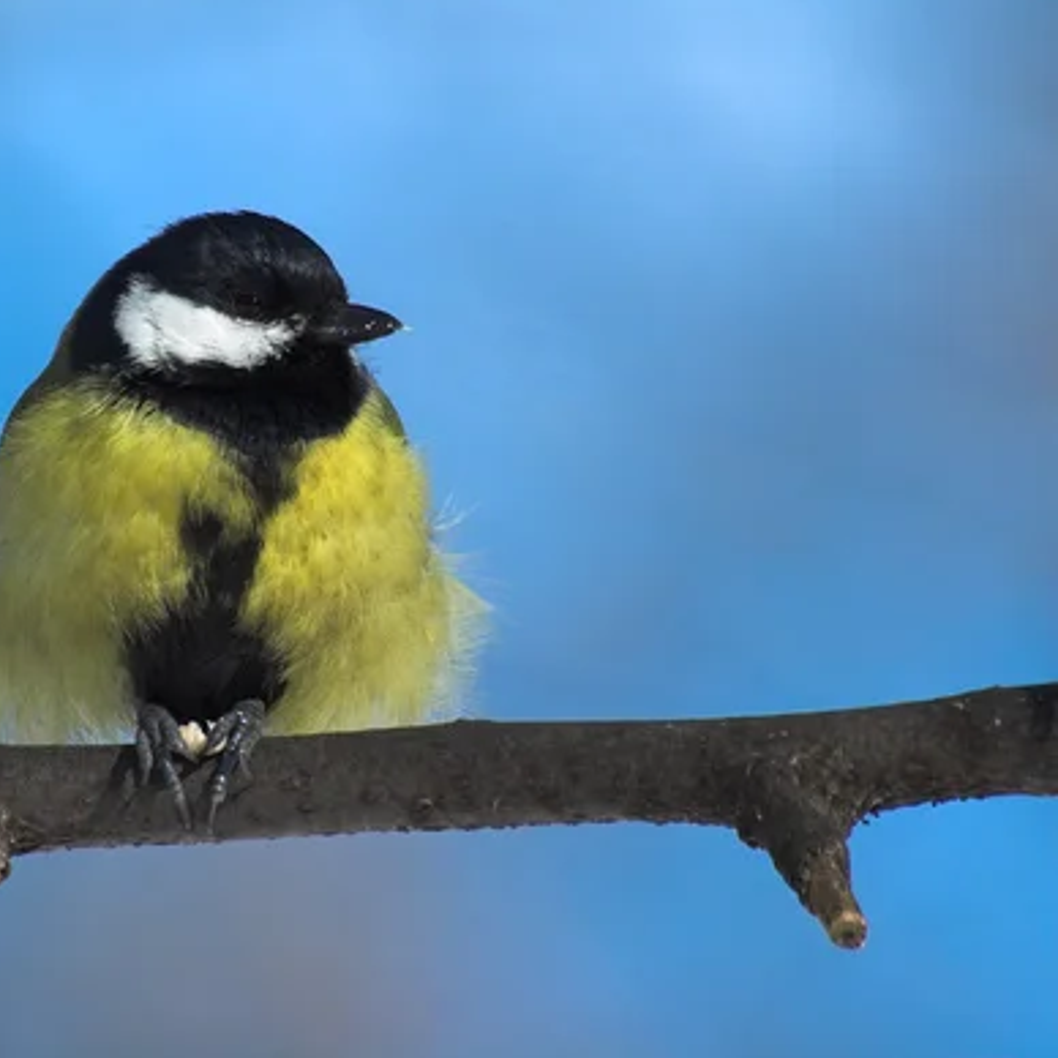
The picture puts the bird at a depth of 353mm.
